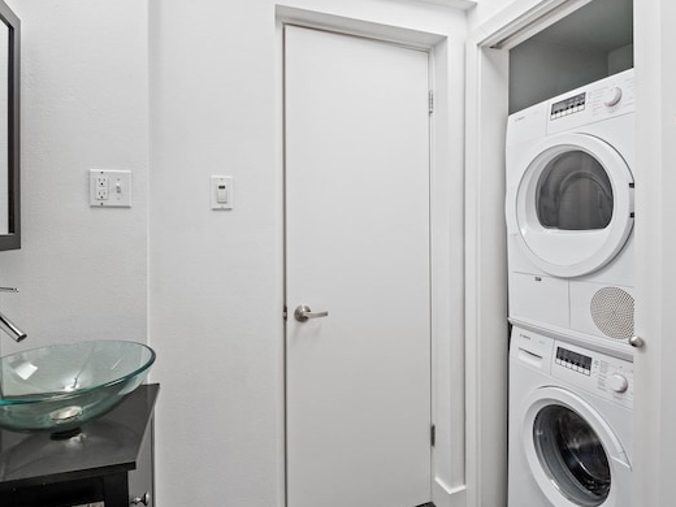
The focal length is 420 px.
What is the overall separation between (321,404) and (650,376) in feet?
3.71

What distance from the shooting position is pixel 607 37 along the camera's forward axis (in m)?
2.08

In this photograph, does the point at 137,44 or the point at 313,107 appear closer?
the point at 137,44

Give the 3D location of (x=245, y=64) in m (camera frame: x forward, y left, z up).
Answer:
(1.49, 0.33, 0.68)

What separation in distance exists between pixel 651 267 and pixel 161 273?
4.92 feet

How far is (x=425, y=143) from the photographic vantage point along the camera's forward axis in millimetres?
1870

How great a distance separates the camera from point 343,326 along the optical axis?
1777 mm

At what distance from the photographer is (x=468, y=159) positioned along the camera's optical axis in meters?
1.79

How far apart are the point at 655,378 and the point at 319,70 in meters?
1.53

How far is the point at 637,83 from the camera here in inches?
46.6

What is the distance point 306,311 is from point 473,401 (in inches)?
32.3

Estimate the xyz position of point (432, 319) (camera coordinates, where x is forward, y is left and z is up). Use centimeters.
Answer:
(194, -43, -30)

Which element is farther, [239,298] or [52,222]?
[239,298]

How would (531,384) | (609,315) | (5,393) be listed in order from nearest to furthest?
(5,393) < (609,315) < (531,384)

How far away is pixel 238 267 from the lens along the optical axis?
5.01 feet

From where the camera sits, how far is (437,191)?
1869mm

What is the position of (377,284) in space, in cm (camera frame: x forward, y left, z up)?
(182, -17, -13)

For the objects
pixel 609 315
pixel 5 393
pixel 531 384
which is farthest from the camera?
pixel 531 384

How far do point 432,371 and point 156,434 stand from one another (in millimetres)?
1152

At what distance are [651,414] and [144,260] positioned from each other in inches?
62.3

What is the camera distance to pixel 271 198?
5.06 feet

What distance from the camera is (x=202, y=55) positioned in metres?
1.45

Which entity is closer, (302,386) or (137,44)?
(137,44)
